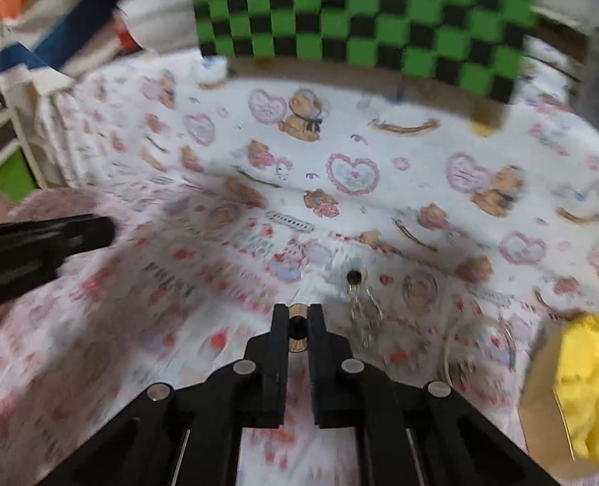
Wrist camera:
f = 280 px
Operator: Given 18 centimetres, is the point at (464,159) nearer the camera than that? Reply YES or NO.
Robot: YES
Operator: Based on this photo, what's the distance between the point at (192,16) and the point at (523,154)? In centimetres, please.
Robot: About 23.6 centimetres, straight-line.
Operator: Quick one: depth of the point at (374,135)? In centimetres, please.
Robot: 15.3 centimetres, roughly.
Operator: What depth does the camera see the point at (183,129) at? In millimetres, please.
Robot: It's 221 millimetres away.
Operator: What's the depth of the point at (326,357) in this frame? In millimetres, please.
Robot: The camera is 85 millimetres from the point at (326,357).
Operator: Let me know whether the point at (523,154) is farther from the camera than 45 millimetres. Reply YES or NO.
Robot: YES
